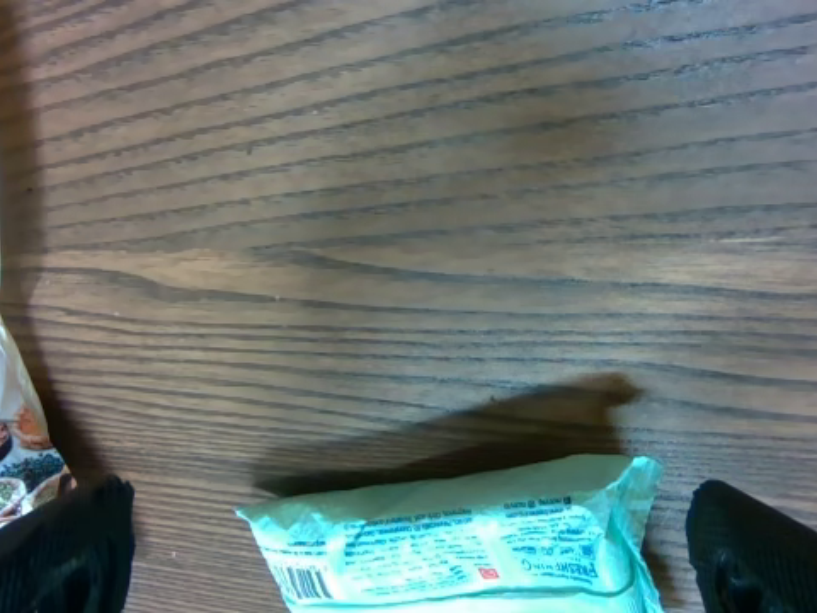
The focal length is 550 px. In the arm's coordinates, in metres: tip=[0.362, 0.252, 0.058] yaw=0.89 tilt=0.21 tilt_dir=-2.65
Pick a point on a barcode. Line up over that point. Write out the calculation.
Barcode: pixel (302, 581)
Spot straight below the gripper: (469, 353)
Offset right in the image ≈ -0.044 m
Offset up in the image ≈ -0.065 m
Image right, in the arm's axes = (cos(yaw), sin(yaw)) = (cos(0.89), sin(0.89)) = (0.629, 0.777)
Image up, in the arm's axes = (-sin(yaw), cos(yaw)) = (-0.777, 0.629)
Move = offset right × image right + offset up × image up = -0.044 × (0.629, 0.777) + (-0.065) × (-0.777, 0.629) = (0.023, -0.075) m
Goal = tip + move = (0.362, 0.252) + (0.023, -0.075) = (0.385, 0.177) m
Distance to move = √(0.023² + (-0.075)²) = 0.078 m
Lined up to begin with (within 0.02 m)? 0.078 ≥ 0.02, so no
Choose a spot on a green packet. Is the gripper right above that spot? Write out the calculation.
Green packet: pixel (509, 542)
Spot straight below the gripper: (469, 353)
Offset right in the image ≈ 0.014 m
Offset up in the image ≈ -0.038 m
Image right, in the arm's axes = (cos(yaw), sin(yaw)) = (cos(0.89), sin(0.89)) = (0.629, 0.777)
Image up, in the arm's axes = (-sin(yaw), cos(yaw)) = (-0.777, 0.629)
Move = offset right × image right + offset up × image up = 0.014 × (0.629, 0.777) + (-0.038) × (-0.777, 0.629) = (0.038, -0.013) m
Goal = tip + move = (0.362, 0.252) + (0.038, -0.013) = (0.400, 0.239) m
Distance to move = √(0.038² + (-0.013)²) = 0.040 m
Lined up (within 0.02 m)? 0.040 ≥ 0.02, so no
